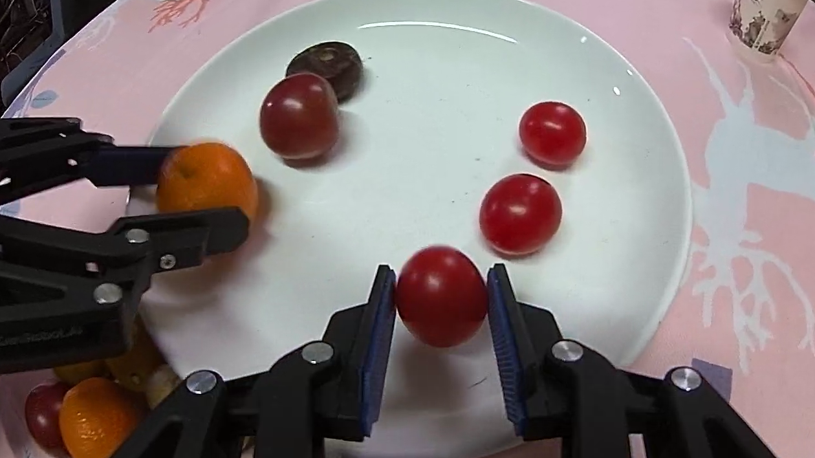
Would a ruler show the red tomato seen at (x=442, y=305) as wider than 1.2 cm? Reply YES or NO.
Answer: YES.
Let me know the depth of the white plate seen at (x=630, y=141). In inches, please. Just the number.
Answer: 7.0
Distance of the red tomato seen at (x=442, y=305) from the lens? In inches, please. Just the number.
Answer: 4.2
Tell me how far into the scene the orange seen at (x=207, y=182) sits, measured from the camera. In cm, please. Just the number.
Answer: 13.6
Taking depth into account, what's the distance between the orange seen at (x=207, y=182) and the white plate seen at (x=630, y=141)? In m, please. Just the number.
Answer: 0.189
